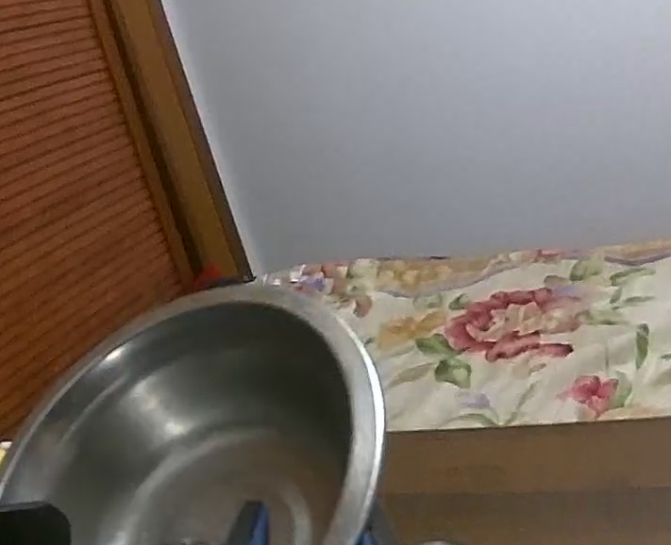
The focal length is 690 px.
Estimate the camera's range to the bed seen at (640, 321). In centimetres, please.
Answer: About 111.6 centimetres.
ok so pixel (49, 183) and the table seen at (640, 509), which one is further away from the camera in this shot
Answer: Pixel (49, 183).
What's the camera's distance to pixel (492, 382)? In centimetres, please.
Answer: About 106.9 centimetres.
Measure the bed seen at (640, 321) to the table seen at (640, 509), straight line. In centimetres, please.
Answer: About 82.7 centimetres.
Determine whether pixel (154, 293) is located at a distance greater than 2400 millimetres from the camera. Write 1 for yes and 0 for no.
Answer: 0
